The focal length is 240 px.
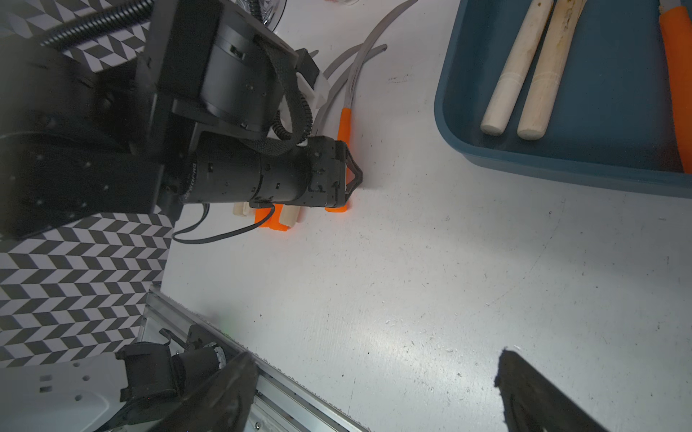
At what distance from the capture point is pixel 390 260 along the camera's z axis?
30.2cm

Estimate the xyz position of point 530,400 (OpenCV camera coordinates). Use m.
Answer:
(0.049, 0.047, 0.067)

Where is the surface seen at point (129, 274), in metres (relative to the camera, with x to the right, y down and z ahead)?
(-0.508, 0.114, 0.548)

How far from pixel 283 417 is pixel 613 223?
0.439m

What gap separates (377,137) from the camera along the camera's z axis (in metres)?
0.332

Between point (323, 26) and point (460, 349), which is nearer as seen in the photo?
point (460, 349)

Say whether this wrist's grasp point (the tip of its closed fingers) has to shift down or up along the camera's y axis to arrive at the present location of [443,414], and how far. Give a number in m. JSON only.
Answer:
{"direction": "down", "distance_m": 0.139}

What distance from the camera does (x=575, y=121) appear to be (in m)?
0.225

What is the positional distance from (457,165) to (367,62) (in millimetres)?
200

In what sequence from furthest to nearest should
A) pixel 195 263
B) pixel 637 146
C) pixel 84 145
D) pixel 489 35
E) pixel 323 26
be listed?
pixel 195 263
pixel 323 26
pixel 489 35
pixel 637 146
pixel 84 145

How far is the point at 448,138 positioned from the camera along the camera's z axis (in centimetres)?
21.1

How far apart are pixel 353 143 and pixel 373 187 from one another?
0.072 m

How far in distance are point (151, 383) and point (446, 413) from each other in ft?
1.176

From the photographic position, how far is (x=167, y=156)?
15.7cm

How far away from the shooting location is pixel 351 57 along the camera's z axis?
0.368 metres

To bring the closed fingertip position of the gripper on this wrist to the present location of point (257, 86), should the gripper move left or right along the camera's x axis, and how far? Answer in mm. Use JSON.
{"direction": "left", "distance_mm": 66}

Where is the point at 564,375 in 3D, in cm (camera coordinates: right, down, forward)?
(18.5, 12.7, 21.3)

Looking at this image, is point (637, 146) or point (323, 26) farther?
point (323, 26)

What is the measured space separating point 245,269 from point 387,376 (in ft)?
0.934

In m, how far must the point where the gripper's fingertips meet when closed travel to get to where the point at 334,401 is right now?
0.277

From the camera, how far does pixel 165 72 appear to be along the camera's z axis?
5.16 inches

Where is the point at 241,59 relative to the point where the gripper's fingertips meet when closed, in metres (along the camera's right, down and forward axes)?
(-0.071, -0.140, 0.048)

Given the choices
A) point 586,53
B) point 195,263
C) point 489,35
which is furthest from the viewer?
point 195,263

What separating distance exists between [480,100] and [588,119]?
0.096m

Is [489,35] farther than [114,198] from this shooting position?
Yes

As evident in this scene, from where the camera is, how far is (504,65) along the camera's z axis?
0.861 ft

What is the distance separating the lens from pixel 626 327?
0.655 feet
